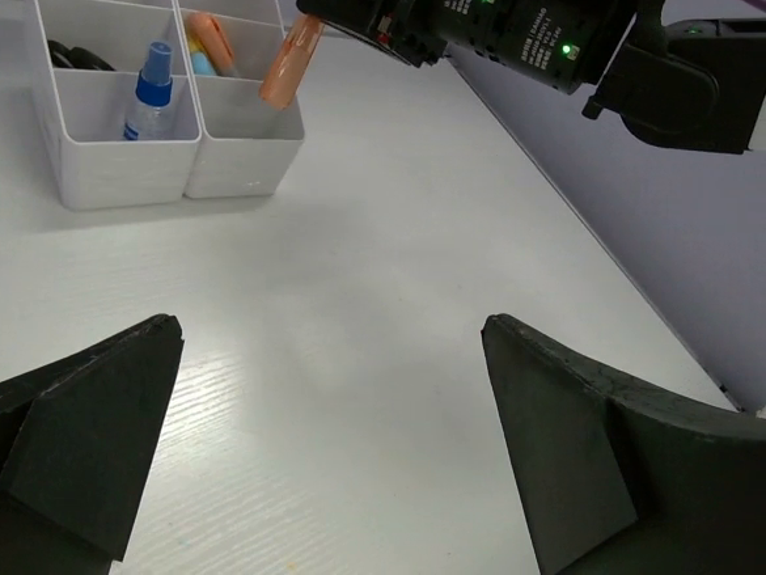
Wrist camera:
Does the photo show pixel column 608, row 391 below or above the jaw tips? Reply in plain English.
In the photo, pixel column 608, row 391 is below the jaw tips.
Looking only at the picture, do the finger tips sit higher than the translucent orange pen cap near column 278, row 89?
No.
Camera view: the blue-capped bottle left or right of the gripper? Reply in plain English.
It's left for the blue-capped bottle.
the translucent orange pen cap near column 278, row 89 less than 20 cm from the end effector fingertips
No.
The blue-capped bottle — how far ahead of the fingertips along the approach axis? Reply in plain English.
22.2 cm from the fingertips.
